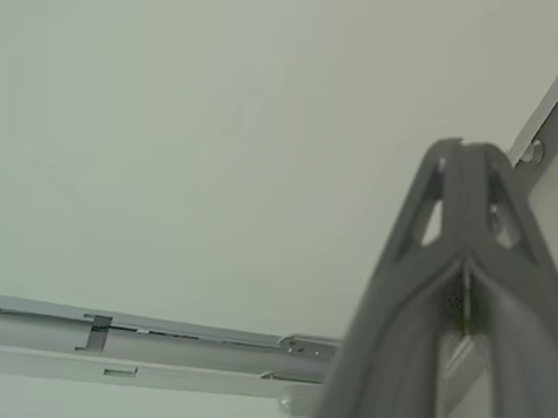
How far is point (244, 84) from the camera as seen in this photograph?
0.710 meters

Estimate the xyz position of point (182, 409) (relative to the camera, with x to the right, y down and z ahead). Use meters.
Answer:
(-0.100, 0.220, 0.828)

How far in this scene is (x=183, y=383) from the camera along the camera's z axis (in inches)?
33.49

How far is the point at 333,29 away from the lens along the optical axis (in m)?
0.661

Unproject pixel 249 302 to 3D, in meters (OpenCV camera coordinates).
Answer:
(-0.033, 0.120, 0.937)

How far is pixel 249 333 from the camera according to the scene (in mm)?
975

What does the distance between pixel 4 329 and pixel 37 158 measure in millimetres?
221

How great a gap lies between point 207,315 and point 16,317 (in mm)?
220

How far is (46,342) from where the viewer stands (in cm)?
87.5

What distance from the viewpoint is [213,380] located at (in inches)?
33.93

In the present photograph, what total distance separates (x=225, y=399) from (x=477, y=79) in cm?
47.3

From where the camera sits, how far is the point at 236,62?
2.274 feet

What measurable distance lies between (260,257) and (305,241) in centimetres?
6.1

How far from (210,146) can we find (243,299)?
0.252 meters

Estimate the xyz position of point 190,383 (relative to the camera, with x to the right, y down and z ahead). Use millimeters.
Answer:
(-95, 199, 854)

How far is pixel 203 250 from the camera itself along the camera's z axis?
875 millimetres

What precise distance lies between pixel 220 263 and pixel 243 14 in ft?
1.136

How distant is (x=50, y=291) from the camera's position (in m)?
0.918
